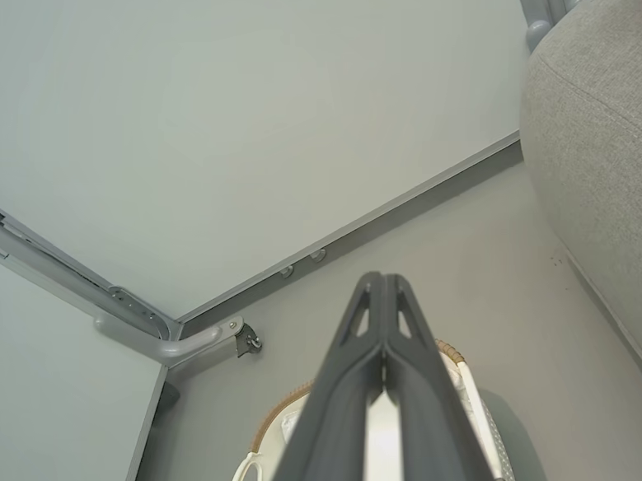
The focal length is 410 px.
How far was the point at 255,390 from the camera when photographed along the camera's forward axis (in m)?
0.812

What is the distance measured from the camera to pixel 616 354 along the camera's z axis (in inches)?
17.14

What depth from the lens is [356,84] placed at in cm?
68.9

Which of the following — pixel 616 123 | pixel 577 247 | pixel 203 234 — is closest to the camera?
pixel 616 123

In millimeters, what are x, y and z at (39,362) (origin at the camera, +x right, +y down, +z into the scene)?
(-481, 210, 720)

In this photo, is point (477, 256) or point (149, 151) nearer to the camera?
point (477, 256)

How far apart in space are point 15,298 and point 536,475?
86.5cm

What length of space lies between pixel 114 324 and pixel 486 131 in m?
0.818

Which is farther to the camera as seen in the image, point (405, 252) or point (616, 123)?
point (405, 252)

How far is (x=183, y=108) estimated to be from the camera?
72.6cm

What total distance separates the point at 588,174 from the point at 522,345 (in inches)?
12.37

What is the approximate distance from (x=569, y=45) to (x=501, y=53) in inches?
13.63

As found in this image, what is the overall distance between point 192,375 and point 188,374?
0.020 meters

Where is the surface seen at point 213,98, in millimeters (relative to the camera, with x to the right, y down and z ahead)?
(-174, -232, 713)

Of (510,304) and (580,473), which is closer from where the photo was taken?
(580,473)

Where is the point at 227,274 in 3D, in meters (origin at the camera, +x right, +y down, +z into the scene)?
(-0.211, 0.078, 0.945)

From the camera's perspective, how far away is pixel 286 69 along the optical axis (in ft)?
2.237

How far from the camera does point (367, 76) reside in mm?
680

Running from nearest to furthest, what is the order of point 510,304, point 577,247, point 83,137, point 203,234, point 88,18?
point 577,247, point 510,304, point 88,18, point 83,137, point 203,234

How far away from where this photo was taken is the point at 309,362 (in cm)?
76.8

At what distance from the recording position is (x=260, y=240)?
2.901ft

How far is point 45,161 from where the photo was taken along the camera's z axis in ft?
2.594

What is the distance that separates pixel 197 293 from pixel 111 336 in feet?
0.654
